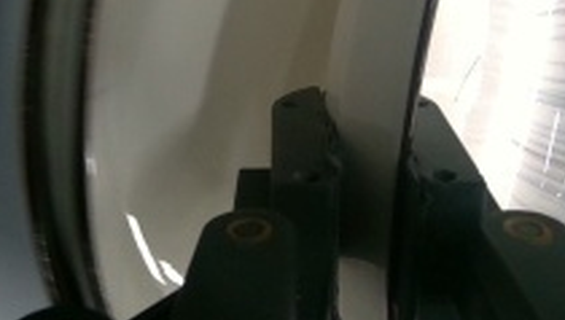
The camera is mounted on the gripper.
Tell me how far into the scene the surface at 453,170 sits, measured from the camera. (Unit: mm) approx. 82 mm
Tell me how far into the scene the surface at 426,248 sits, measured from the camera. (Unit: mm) approx. 83 mm
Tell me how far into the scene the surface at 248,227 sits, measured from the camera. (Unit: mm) approx. 76 mm
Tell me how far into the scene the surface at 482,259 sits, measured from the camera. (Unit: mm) approx. 73 mm
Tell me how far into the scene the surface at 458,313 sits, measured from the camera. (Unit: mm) approx. 86 mm
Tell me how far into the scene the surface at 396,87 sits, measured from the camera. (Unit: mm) approx. 89 mm
